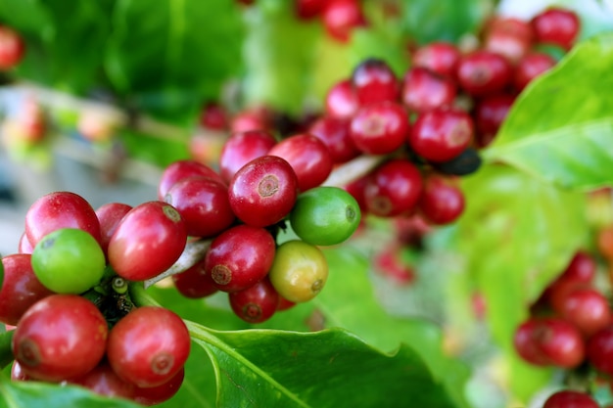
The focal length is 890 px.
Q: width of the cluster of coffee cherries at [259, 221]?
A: Around 3 cm across.
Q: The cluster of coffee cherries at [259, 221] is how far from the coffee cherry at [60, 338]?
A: About 4 cm apart.
